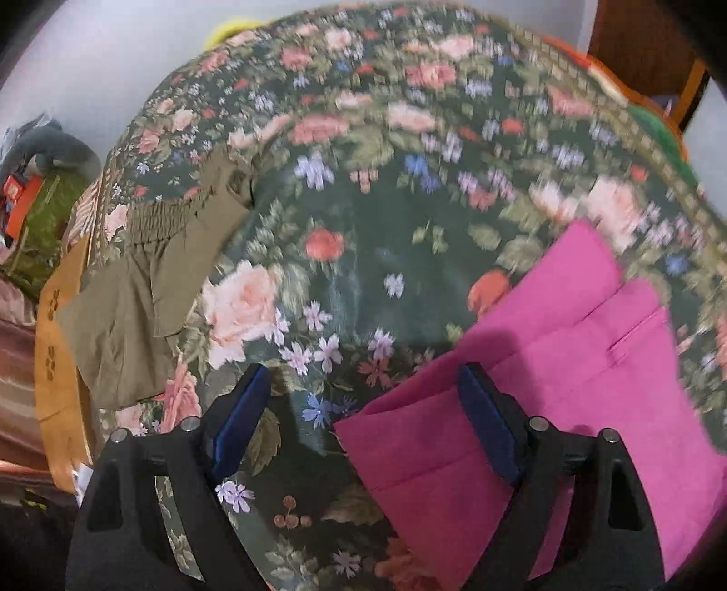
What's the camera's distance to the spot at pixel (512, 274)? Answer in m. 0.136
What's the camera's distance to the floral bedspread located at (363, 227)? Answer in m. 0.142
What's the camera's distance to the spot at pixel (266, 460)? Answer in m. 0.112
What's the camera's distance to the spot at pixel (266, 391)? Answer in m. 0.108
What's the camera's distance to the spot at pixel (127, 243)? Answer in m. 0.230
